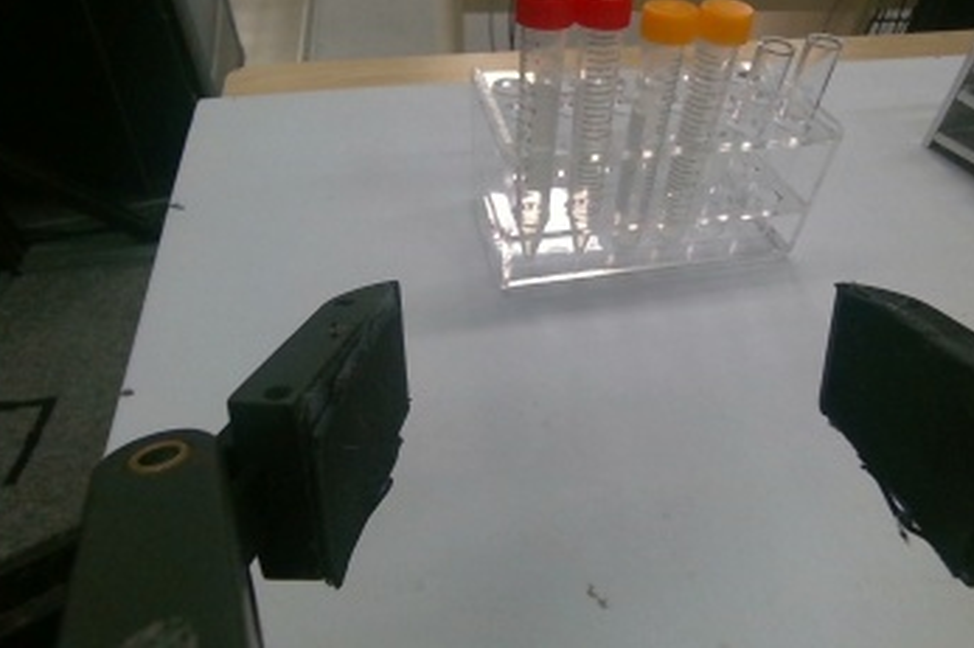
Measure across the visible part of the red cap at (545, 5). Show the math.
True size ≈ 1.9 cm
Endpoints: (517, 5), (574, 5)
Size in the image = 574 - 517 = 57 px
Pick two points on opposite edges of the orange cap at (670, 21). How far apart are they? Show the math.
True size ≈ 2.0 cm
Endpoints: (641, 21), (697, 21)
Size in the image = 697 - 641 = 56 px
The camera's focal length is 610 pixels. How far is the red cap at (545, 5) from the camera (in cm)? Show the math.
Distance from the camera = focal length · true size / size in the image = 610 · 1.9 / 57 = 20.3 cm
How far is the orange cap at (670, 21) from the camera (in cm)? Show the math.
Distance from the camera = focal length · true size / size in the image = 610 · 2.0 / 56 = 21.8 cm
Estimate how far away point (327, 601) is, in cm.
18.2
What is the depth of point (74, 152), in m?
1.202
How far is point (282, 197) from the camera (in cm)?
32.6
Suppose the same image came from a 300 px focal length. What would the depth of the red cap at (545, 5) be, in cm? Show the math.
Distance from the camera = focal length · true size / size in the image = 300 · 1.9 / 57 = 10.0 cm
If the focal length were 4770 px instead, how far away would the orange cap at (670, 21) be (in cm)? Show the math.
Distance from the camera = focal length · true size / size in the image = 4770 · 2.0 / 56 = 170.4 cm
